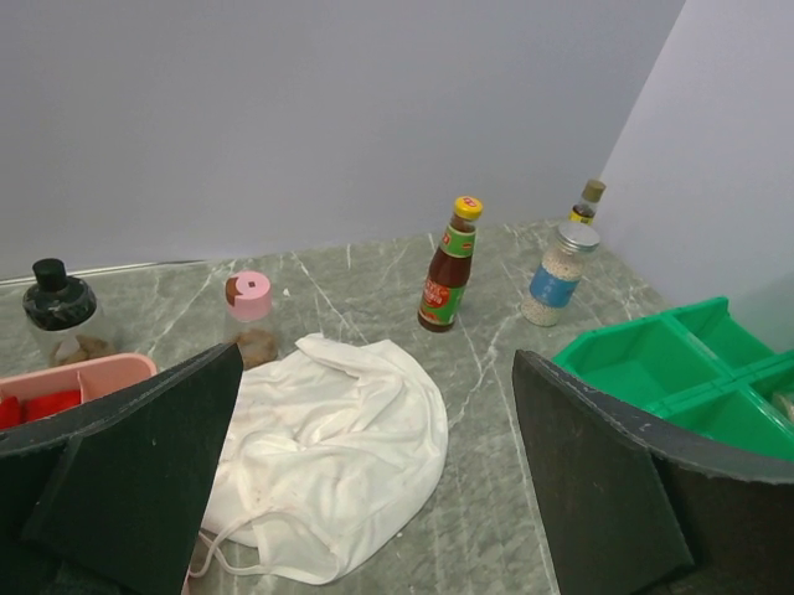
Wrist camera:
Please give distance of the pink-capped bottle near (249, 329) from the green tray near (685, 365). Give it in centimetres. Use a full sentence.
The distance separating the pink-capped bottle near (249, 329) and the green tray near (685, 365) is roughly 53.8 cm.
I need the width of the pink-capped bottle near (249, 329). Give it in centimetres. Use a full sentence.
To grasp the pink-capped bottle near (249, 329), the gripper must open about 5.1 cm.
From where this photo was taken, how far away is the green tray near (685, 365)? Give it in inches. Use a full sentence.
The green tray near (685, 365) sits 24.2 in from the camera.
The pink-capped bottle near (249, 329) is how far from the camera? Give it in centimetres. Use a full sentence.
From the viewpoint of this photo, the pink-capped bottle near (249, 329) is 53.6 cm away.
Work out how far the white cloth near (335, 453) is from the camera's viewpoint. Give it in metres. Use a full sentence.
The white cloth near (335, 453) lies at roughly 0.476 m from the camera.
